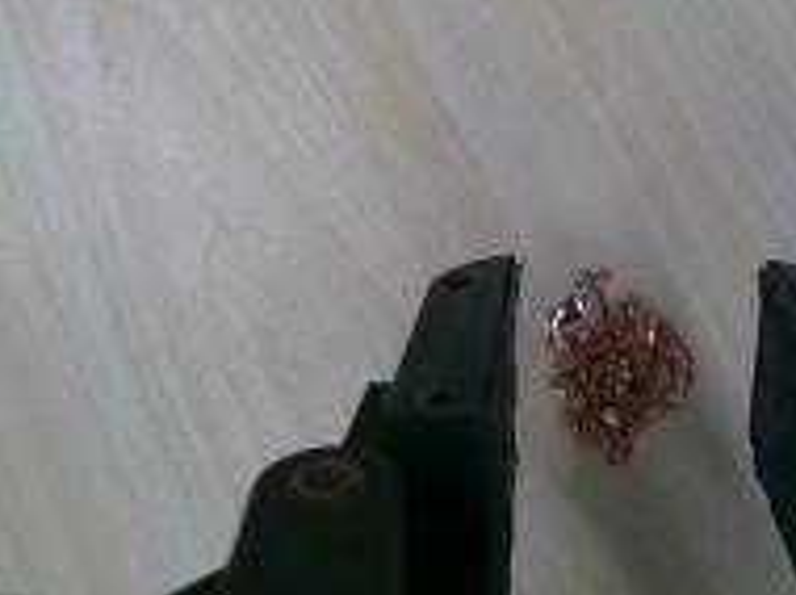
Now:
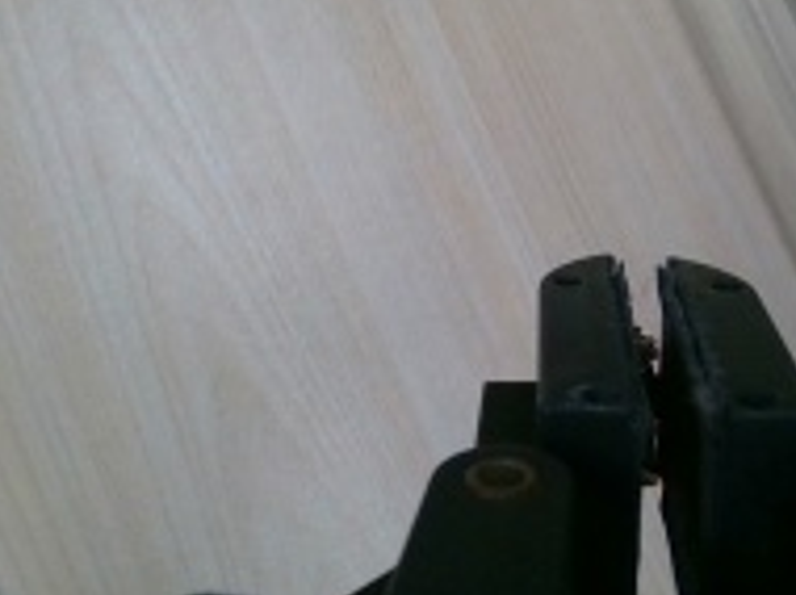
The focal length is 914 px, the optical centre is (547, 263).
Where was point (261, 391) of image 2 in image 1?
[172, 33]
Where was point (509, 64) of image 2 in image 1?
out of view
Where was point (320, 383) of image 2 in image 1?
[264, 15]
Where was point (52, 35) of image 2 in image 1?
out of view
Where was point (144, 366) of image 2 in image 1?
out of view
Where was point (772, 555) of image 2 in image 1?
on the gripper
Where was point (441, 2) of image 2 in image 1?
out of view
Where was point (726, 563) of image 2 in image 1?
on the gripper
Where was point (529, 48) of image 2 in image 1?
out of view
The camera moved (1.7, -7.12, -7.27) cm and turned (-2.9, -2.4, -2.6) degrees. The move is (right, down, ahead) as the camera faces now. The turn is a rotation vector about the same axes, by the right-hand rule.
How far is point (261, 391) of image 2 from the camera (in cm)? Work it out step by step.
Match in image 1: (172, 33)
Lens distortion: small
Corrected for the turn = (172, 33) rotated by (2.9, 2.4, 2.6) degrees = (223, -29)
Parallax in y = -29 - 391 = -420 px
Pixels from centre = -29 - 263 = -292 px
Depth = (focal length * move down - pixels from centre * move ahead) / parallax = (914 * (-7.12) - (-292) * (-7.27)) / (-420) = (-6507.68 - 2122.84) / (-420) = -8630.52 / (-420) = 20.5 cm
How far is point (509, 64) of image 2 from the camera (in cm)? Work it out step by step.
Match in image 1: out of view, so can't triangulate
Estimated depth: about 20.3 cm
